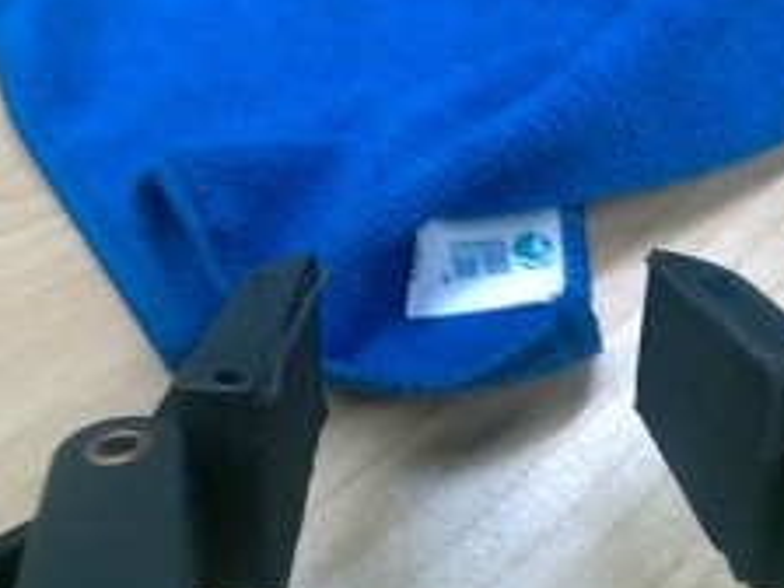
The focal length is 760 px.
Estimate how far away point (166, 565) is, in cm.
5.5
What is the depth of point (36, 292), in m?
0.163
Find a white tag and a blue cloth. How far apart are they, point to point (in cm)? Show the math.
White tag: pixel (488, 260), depth ≈ 15.1 cm
Blue cloth: pixel (404, 36), depth ≈ 19.6 cm
Offset in the image plane ≈ 6.1 cm
Depth offset = 19.6 - 15.1 = 4.5 cm
Total distance = √(offset in the image plane² + depth offset²) = √(6.1² + 4.5²) = 7.6 cm
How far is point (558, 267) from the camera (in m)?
0.150
